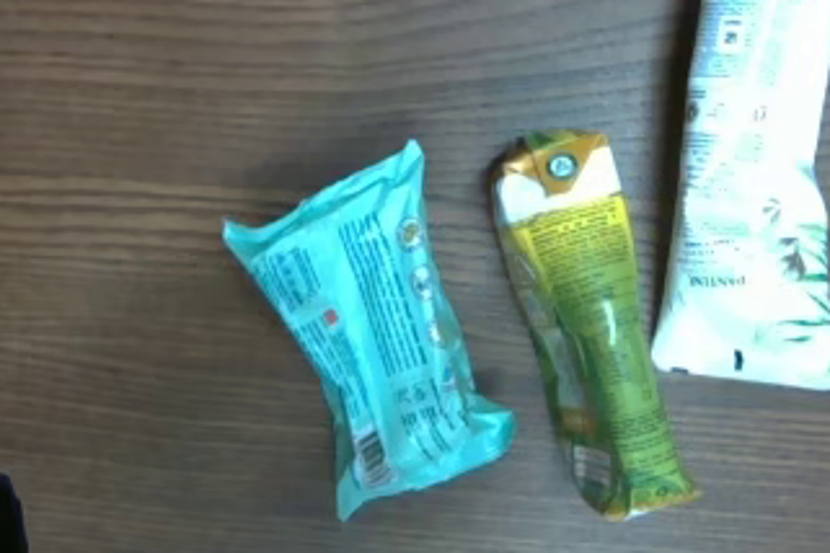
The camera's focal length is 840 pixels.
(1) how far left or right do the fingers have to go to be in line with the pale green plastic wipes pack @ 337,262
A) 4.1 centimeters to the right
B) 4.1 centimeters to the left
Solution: B) 4.1 centimeters to the left
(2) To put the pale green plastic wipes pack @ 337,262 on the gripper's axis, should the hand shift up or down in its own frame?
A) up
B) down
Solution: B) down
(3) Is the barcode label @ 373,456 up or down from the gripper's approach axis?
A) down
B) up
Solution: A) down
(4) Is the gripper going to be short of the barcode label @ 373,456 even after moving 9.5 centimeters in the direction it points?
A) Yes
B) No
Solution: A) Yes
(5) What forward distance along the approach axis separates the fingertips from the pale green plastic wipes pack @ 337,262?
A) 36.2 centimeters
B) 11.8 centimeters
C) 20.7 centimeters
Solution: C) 20.7 centimeters
